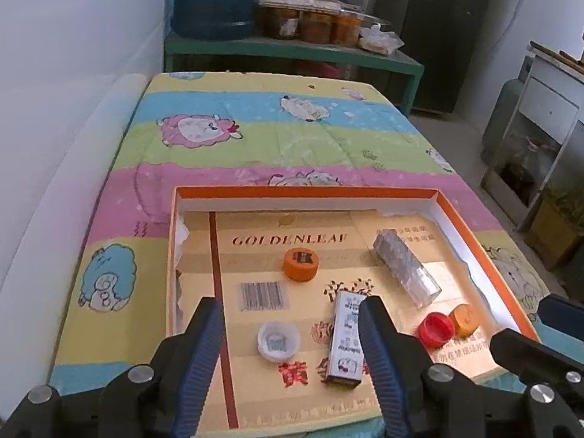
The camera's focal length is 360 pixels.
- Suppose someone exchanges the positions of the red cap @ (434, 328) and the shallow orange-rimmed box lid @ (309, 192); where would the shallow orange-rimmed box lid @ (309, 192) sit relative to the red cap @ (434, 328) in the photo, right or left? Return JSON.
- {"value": "right"}
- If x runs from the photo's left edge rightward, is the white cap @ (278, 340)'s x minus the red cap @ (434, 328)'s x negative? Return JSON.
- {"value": "yes"}
